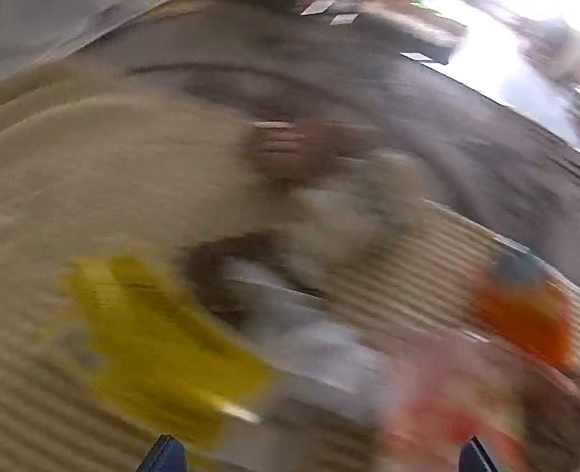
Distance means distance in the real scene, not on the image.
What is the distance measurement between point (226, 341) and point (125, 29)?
442 mm

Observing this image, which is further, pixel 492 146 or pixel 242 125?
pixel 492 146

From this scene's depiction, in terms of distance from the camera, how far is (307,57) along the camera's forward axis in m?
0.502

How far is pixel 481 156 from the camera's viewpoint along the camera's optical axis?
0.464 meters

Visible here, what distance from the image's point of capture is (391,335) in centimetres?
26.1

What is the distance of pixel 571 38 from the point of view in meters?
3.621

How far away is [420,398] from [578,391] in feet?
0.361

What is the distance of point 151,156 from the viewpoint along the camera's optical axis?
0.314 meters

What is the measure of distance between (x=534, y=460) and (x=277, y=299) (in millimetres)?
196

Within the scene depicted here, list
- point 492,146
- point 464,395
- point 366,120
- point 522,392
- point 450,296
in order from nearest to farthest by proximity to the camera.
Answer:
point 464,395 → point 522,392 → point 450,296 → point 366,120 → point 492,146

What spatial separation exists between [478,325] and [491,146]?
0.293 meters

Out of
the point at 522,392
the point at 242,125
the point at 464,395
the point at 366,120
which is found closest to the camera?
the point at 464,395

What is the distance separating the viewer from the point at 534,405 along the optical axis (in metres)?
0.216

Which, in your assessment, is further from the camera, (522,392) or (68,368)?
(522,392)

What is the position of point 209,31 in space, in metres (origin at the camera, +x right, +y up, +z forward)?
(-0.102, 0.260, 0.493)

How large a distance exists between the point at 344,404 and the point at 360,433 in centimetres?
4.4

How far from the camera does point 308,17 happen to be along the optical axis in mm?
611

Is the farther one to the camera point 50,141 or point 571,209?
point 571,209

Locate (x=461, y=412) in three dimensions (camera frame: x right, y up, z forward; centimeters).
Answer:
(8.8, -8.7, 19.3)

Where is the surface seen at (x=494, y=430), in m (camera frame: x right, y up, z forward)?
(0.105, -0.096, 0.186)

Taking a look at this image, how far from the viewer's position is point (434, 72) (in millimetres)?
599

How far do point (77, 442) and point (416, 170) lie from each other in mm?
354

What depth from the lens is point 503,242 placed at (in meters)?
0.349
